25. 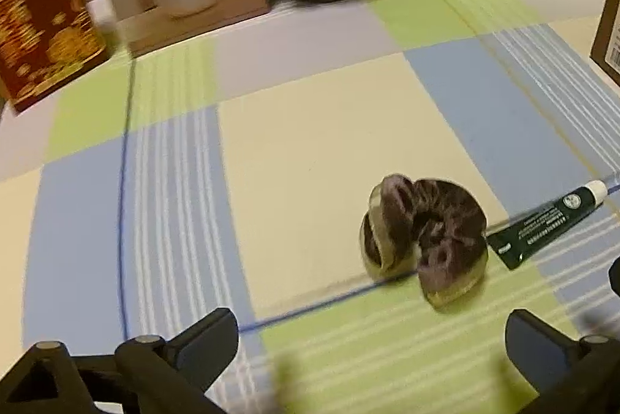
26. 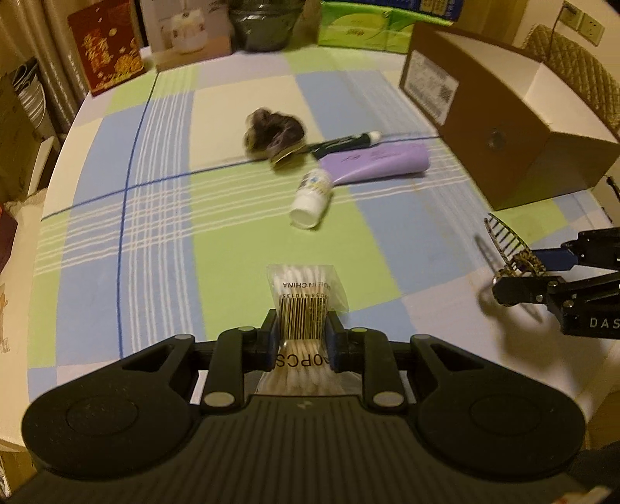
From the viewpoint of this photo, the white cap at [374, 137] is 11.7 inches away.
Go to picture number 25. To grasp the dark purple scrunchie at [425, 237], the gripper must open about 2.4 inches.
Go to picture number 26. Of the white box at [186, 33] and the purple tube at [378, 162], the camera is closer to the purple tube.
